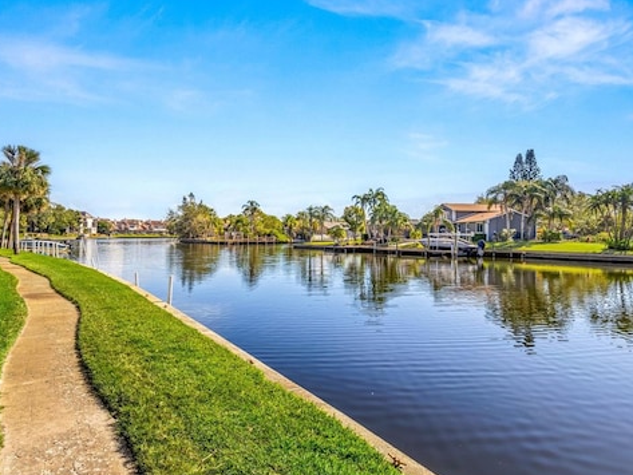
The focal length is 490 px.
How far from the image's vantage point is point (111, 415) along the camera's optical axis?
6005 millimetres

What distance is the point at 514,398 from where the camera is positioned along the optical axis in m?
9.45

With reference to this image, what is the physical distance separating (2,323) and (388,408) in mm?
8767

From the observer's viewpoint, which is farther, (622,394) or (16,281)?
(16,281)

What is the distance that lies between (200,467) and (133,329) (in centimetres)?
695

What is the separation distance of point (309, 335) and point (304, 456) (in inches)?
397

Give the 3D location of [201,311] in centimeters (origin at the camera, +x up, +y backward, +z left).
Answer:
(-297, -1973, 464)

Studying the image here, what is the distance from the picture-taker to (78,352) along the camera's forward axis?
899cm

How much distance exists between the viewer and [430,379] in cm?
1054

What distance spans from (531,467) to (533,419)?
6.16 feet

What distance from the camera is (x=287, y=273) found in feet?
125

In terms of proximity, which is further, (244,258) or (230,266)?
(244,258)

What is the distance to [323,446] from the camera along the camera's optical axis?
5.29 metres

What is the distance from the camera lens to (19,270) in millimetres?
25214

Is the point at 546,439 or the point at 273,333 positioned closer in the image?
the point at 546,439

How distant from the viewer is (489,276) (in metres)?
37.1

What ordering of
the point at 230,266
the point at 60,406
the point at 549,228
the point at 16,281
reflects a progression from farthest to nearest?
the point at 549,228, the point at 230,266, the point at 16,281, the point at 60,406

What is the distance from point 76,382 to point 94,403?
110cm

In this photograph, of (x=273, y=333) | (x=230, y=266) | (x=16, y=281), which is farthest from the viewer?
(x=230, y=266)

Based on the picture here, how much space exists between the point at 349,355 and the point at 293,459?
7.76 metres

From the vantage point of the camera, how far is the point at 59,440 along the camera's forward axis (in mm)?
5288

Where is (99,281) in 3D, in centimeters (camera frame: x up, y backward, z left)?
(-195, -2135, 950)

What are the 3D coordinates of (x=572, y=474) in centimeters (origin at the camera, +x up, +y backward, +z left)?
(-309, -654, -333)
